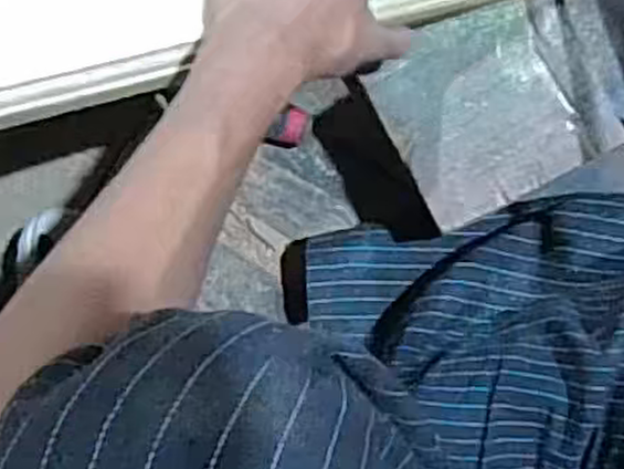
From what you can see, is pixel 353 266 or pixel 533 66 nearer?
pixel 533 66

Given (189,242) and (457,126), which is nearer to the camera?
(189,242)

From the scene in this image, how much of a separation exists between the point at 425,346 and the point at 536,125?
0.154 metres

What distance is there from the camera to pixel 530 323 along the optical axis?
51.9 cm

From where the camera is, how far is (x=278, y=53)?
38.9 cm

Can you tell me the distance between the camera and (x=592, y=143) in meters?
0.504

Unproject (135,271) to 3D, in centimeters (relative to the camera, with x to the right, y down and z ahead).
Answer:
(-6.4, 1.3, 30.7)

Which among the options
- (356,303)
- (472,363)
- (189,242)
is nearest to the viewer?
(189,242)

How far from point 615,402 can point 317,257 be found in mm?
217

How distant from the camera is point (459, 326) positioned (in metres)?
0.538

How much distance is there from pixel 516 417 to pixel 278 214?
0.234 m

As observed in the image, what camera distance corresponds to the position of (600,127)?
0.502 meters

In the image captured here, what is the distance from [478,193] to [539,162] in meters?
0.042

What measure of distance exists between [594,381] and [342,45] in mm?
233

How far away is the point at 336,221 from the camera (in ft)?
2.032

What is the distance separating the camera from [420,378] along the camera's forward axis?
51.7 cm

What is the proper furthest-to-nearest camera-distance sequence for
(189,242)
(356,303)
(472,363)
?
(356,303) > (472,363) > (189,242)

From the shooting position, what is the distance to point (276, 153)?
2.058 ft

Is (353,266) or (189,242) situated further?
(353,266)

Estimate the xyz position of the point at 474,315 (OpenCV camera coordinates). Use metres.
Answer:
(0.106, 0.053, 0.542)

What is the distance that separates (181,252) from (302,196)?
30.3 centimetres

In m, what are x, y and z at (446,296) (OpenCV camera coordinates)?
(0.088, 0.040, 0.539)

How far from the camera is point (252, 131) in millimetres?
372
